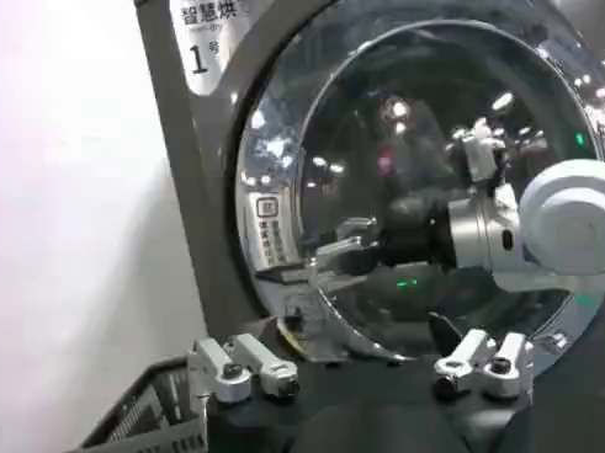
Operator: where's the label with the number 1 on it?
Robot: it's on the grey front panel of the machine, above and to the left of the round window.
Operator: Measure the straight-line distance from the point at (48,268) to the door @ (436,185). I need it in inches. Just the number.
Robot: 48
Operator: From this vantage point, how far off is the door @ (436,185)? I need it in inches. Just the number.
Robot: 21
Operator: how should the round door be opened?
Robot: grip its edge and swing it gently
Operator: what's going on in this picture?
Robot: a robot arm is reaching toward the round glass door of a front-loading machine, with gripper parts visible at the bottom and a dark basket at the lower left.
